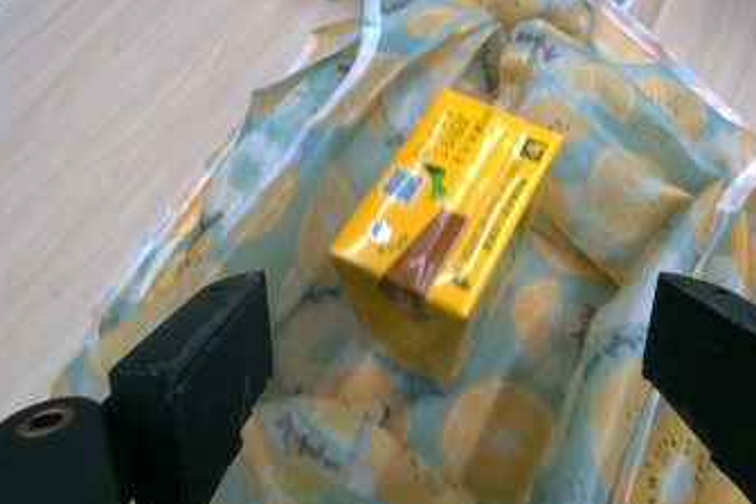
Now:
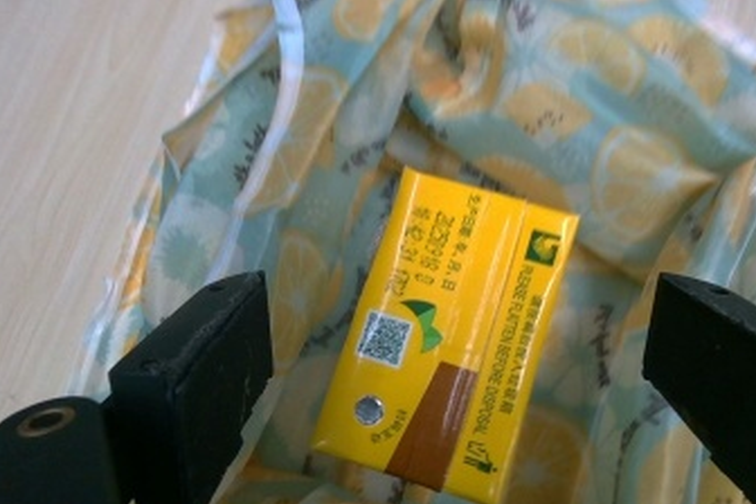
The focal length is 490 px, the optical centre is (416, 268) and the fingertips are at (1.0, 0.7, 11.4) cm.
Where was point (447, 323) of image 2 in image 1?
[452, 183]
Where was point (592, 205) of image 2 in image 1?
[586, 203]
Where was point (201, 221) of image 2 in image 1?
[266, 154]
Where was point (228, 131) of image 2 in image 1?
[304, 99]
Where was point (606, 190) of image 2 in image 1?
[598, 190]
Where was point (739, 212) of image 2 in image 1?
[706, 219]
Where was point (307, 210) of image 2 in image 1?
[352, 160]
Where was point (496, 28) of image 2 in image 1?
[527, 61]
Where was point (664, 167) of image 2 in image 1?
[648, 178]
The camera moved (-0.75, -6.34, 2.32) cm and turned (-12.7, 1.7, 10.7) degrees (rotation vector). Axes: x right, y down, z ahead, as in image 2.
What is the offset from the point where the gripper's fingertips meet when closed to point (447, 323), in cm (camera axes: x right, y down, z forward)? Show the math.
In image 1: (452, 183)
Lens distortion: small
Without the rotation = (452, 183) rotated by (12.7, -1.7, -10.7) degrees = (411, 61)
Shift in y = 61 − 323 = -262 px
Pixels from centre = 61 − 268 = -207 px
Depth = (focal length × move down − pixels from centre × move ahead) / shift = (490 × (-6.34) − (-207) × 2.32) / (-262) = (-3106.6 − (-480.24)) / (-262) = -2626.36 / (-262) = 10.0 cm
Right of the camera = (x − centre x) × depth / focal length = (447 − 416) × 10.0 / 490 = 0.6 cm
Down from the camera = (y − centre y) × depth / focal length = (323 − 268) × 10.0 / 490 = 1.1 cm
From the fingertips = (right, down, depth) − fingertips = (0.6, 1.1, 10.0) − (1.0, 0.7, 11.4) = (-0.4, 0.4, -1.4) cm
Is that point where the fingertips would close? yes
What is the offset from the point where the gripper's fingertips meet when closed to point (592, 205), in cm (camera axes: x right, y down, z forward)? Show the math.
In image 1: (586, 203)
Lens distortion: small
Without the rotation = (586, 203) rotated by (12.7, -1.7, -10.7) degrees = (554, 57)
Shift in y = 57 − 205 = -148 px
Pixels from centre = 57 − 268 = -211 px
Depth = (focal length × move down − pixels from centre × move ahead) / shift = (490 × (-6.34) − (-211) × 2.32) / (-148) = (-3106.6 − (-489.52)) / (-148) = -2617.08 / (-148) = 17.7 cm
Right of the camera = (x − centre x) × depth / focal length = (592 − 416) × 17.7 / 490 = 6.4 cm
Down from the camera = (y − centre y) × depth / focal length = (205 − 268) × 17.7 / 490 = -2.3 cm
From the fingertips = (right, down, depth) − fingertips = (6.4, -2.3, 17.7) − (1.0, 0.7, 11.4) = (5.4, -3.0, 6.3) cm
Is that point where the fingertips would close? no
